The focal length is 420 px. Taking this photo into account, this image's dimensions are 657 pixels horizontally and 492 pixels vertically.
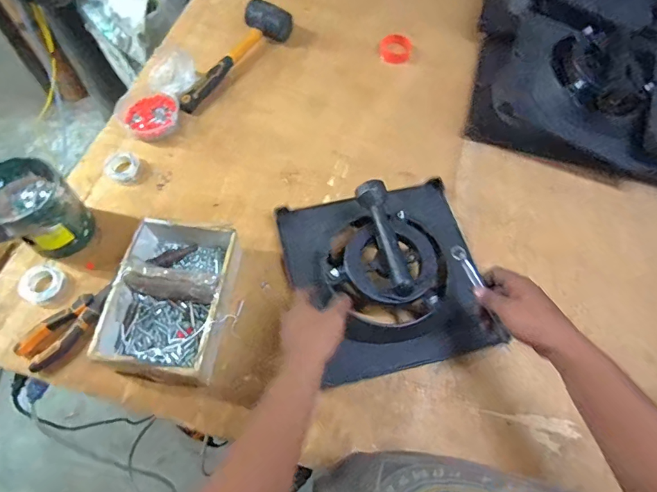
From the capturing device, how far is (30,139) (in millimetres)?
1705

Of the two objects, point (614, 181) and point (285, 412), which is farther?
point (614, 181)

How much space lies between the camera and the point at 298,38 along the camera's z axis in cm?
92.7

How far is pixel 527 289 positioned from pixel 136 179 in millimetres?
646

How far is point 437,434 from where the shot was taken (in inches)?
22.88

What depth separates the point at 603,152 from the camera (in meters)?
0.768

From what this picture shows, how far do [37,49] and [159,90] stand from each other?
1108 millimetres

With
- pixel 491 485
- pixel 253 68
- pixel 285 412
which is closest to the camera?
pixel 491 485

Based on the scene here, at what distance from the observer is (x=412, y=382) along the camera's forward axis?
61.1cm

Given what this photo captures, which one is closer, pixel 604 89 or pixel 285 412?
pixel 285 412

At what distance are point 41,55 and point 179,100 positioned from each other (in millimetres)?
1154

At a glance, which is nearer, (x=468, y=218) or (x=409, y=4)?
(x=468, y=218)

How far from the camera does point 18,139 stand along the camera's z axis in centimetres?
172.8

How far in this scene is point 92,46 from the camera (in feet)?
4.305

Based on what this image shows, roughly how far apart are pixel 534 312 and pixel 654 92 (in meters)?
0.547

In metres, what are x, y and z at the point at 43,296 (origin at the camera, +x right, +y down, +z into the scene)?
(-0.432, 0.076, 0.629)

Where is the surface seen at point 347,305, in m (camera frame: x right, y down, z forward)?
(0.024, 0.077, 0.547)

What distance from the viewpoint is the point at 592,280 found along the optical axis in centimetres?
73.2

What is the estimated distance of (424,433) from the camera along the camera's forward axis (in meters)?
0.583

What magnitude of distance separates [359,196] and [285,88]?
366 mm

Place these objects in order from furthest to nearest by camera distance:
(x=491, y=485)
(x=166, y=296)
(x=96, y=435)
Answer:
1. (x=96, y=435)
2. (x=166, y=296)
3. (x=491, y=485)

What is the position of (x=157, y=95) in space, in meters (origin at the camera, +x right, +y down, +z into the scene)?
(-0.331, -0.292, 0.806)

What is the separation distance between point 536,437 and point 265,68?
819mm
